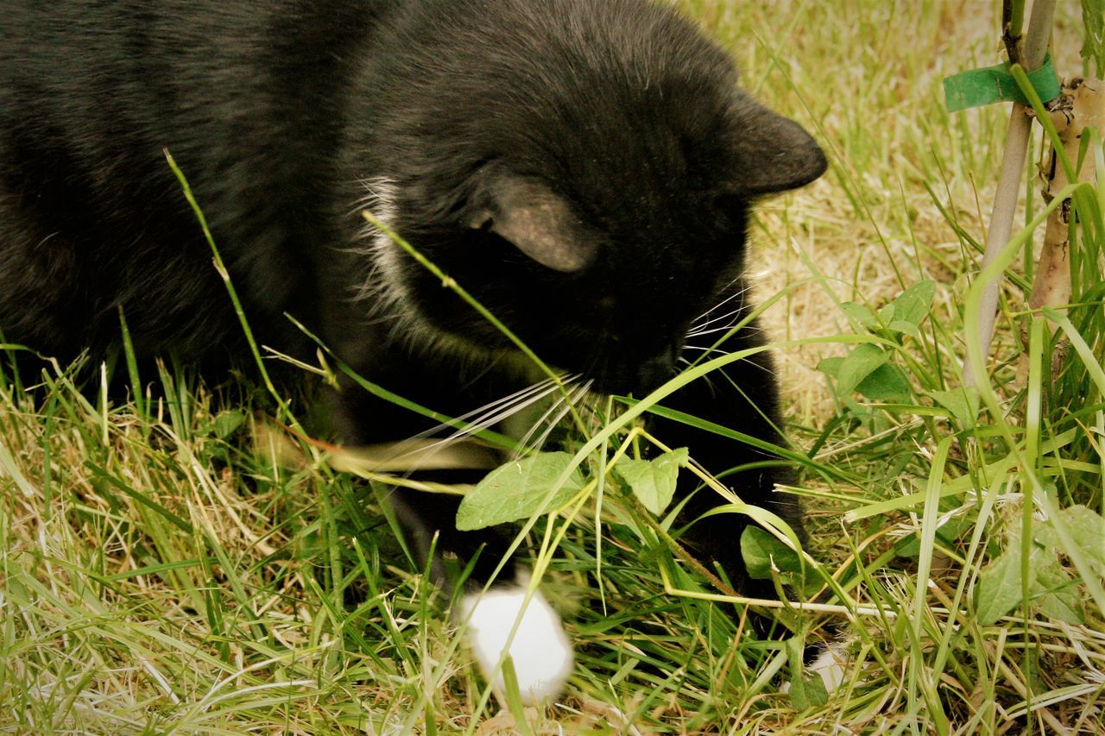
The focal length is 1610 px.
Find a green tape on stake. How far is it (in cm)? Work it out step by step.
Position in the image: (998, 86)
Edges: (943, 93), (1057, 78)
Span in pixels = sqrt((1057 - 943)^2 + (93 - 78)^2) = 115 px
Real span: about 5.0 cm
Distance from the camera = focal length * real span / span in pixels = 1610 * 5.0 / 115 = 70.0 cm
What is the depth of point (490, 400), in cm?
85.4
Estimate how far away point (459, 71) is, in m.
0.738
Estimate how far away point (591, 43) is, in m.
0.730
